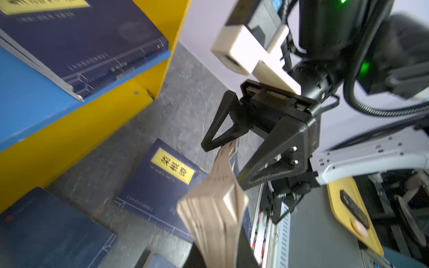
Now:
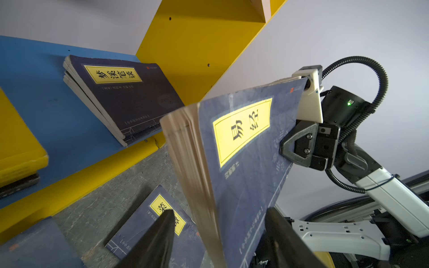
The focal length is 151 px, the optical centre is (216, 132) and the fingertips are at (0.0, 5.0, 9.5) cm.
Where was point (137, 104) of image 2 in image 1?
[86, 40]
